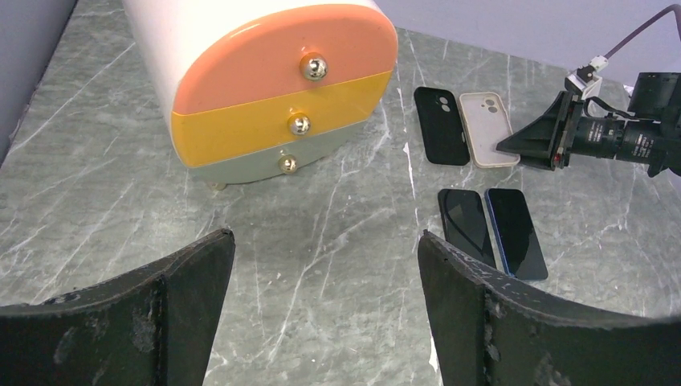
1. Where does the black-screened phone at column 462, row 212 sit, left or right, with respect to the gripper?
Right.
2. I'd like the distance from the camera to the black-screened phone at column 462, row 212.
Roughly 515 mm.
